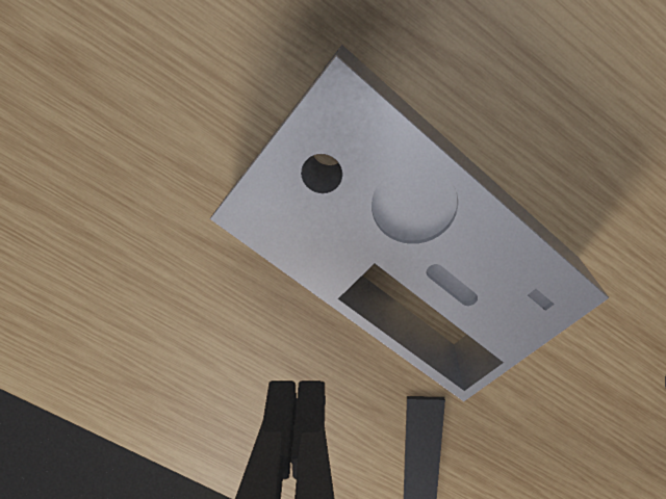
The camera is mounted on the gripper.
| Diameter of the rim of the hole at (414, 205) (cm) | 4.1 |
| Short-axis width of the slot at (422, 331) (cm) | 3.0 |
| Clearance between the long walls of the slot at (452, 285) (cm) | 0.9 |
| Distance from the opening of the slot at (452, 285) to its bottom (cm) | 0.5 |
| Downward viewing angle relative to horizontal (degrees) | 61 |
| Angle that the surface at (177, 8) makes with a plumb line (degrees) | 90 |
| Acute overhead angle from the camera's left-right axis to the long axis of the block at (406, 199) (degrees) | 39 |
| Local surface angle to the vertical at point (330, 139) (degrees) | 90 |
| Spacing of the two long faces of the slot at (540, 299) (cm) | 0.6 |
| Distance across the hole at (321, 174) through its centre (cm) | 2.0 |
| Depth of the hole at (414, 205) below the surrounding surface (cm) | 0.4 |
